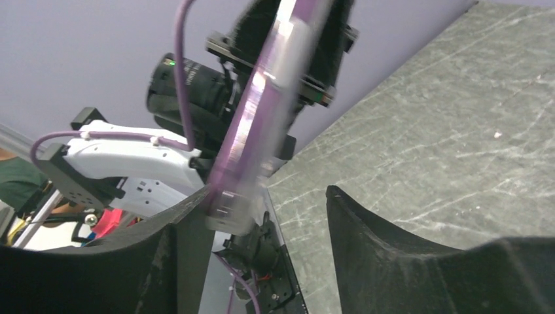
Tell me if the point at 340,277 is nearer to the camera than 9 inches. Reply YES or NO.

YES

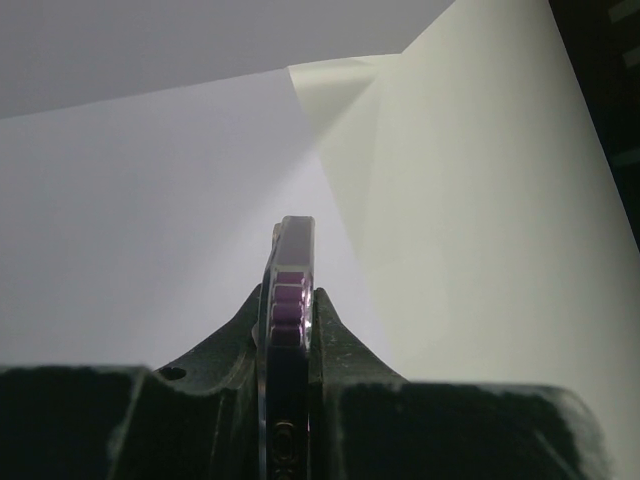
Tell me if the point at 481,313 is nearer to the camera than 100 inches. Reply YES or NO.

YES

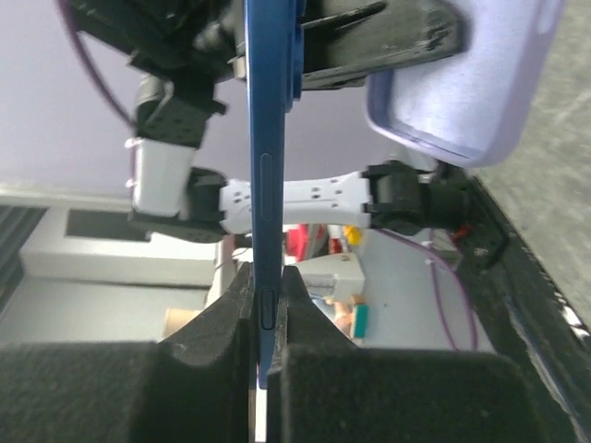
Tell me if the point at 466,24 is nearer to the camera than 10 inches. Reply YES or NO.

YES

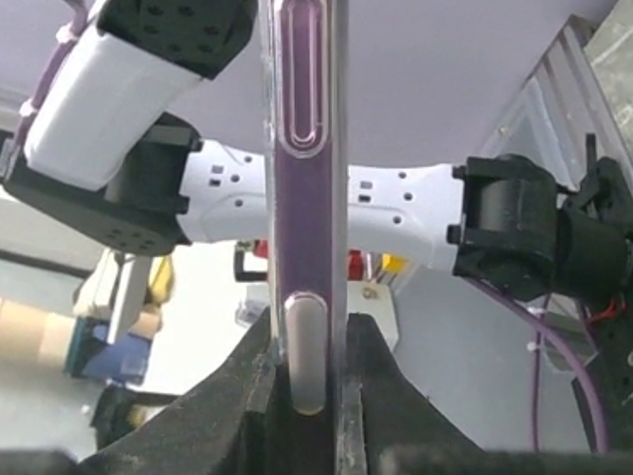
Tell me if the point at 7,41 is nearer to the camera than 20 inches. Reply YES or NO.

NO

